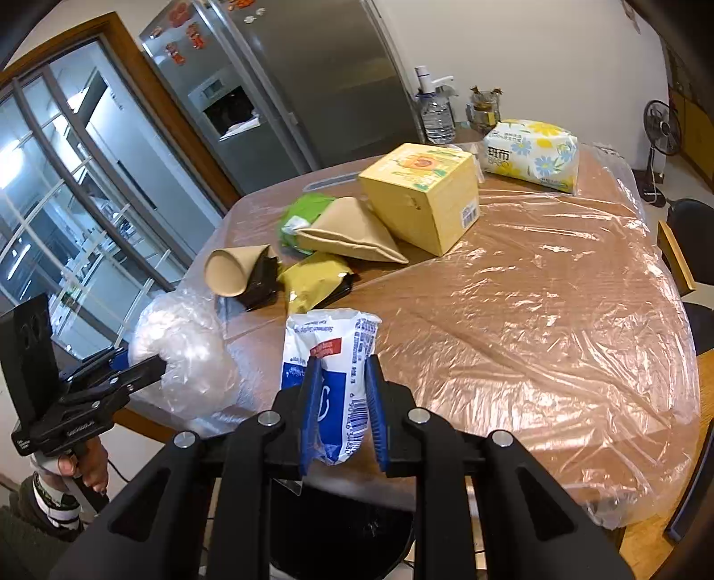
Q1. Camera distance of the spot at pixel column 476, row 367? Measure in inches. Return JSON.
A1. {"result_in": 6.7}

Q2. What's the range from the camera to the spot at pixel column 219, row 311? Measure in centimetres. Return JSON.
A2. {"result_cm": 33.1}

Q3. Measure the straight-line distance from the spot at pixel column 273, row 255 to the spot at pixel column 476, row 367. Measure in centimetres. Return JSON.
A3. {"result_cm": 25.5}

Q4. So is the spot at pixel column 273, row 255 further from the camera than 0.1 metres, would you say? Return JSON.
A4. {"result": true}

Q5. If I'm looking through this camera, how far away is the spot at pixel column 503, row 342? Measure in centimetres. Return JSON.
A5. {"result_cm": 17.1}

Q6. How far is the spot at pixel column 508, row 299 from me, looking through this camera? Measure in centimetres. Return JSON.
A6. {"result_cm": 18.9}

